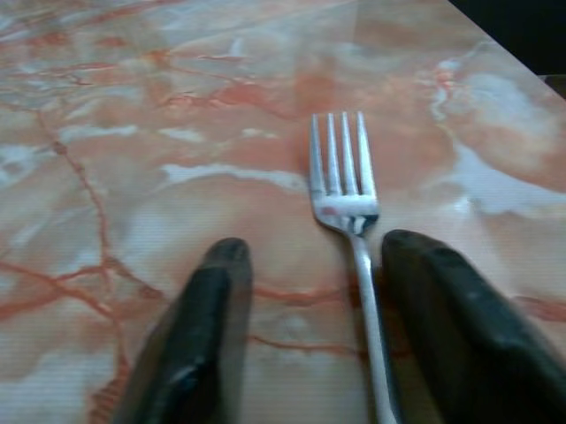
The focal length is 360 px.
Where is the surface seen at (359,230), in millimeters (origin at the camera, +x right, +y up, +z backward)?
(25, -7, -116)

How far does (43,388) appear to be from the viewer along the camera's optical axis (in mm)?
91

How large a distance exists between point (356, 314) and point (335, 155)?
67 millimetres

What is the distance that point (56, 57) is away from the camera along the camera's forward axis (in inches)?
9.36

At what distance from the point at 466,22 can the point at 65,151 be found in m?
0.271

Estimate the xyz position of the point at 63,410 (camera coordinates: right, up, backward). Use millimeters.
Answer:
(-53, -48, -87)

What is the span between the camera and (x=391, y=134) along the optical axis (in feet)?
0.517

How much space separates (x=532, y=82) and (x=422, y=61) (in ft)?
0.192

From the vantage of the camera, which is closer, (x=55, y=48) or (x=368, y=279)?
(x=368, y=279)

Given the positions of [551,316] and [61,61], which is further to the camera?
[61,61]

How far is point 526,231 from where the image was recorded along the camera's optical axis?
116 millimetres

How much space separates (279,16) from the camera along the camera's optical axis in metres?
0.276

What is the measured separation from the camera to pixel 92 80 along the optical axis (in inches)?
8.29

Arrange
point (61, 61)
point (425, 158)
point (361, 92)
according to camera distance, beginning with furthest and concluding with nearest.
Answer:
1. point (61, 61)
2. point (361, 92)
3. point (425, 158)

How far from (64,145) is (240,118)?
83 millimetres

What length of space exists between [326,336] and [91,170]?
11.9cm

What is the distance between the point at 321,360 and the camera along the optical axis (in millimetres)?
91

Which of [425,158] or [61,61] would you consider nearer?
[425,158]

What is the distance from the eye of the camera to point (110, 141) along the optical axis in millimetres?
165

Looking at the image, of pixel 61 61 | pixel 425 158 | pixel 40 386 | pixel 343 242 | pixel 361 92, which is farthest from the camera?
pixel 61 61

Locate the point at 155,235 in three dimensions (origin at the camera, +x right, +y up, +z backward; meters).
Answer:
(-0.044, -0.009, -0.124)

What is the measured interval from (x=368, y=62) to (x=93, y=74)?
16.6 centimetres

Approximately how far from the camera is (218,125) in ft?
0.559
